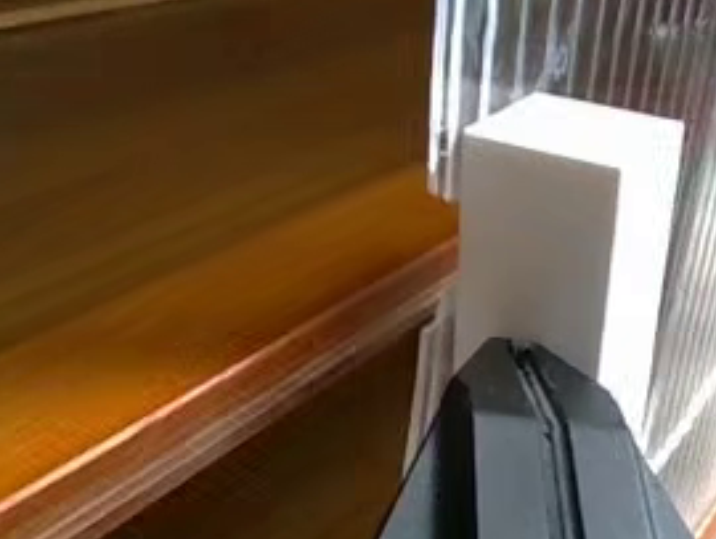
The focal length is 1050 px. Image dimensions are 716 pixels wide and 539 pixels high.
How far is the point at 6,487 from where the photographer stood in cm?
14.3

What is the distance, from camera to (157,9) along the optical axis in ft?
1.042

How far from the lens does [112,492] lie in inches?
5.91

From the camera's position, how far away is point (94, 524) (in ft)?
0.485

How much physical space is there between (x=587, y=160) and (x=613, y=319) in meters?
0.016

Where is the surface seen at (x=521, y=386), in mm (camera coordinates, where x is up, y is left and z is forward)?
(-11, -16, 98)

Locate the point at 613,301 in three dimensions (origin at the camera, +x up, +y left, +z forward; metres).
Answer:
(-0.003, -0.026, 0.103)

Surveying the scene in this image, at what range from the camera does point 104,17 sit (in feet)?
1.007

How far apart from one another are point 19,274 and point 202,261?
3.1 cm

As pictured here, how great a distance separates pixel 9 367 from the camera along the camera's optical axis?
0.164 m

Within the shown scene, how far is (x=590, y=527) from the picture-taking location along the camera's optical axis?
7.4 centimetres

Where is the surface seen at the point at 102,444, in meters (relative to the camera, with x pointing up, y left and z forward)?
(-0.025, 0.036, 0.151)

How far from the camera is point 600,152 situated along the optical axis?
0.102 metres

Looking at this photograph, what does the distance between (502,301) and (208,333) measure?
2.99 inches

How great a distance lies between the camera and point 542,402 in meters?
0.095
